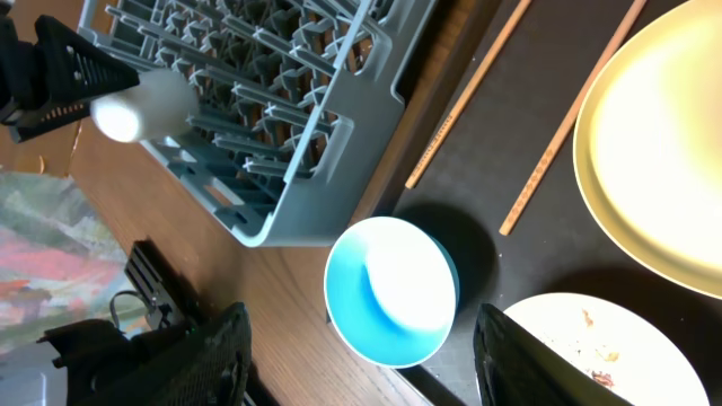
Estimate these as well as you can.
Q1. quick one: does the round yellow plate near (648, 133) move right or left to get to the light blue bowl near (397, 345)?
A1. left

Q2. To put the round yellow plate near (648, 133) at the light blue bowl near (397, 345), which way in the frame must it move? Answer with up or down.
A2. down

